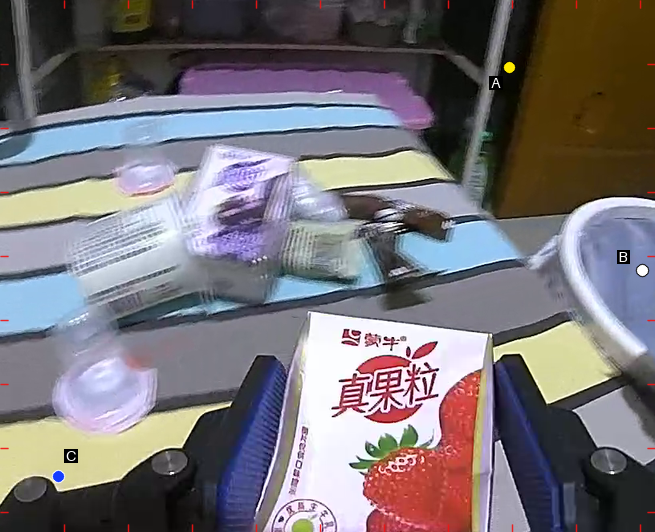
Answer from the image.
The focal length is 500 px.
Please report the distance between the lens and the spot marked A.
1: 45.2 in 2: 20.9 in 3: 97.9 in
1

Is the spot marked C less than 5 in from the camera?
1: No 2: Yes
1

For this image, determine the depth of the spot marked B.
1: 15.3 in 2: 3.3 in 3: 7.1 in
1

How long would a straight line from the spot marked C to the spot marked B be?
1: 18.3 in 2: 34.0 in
1

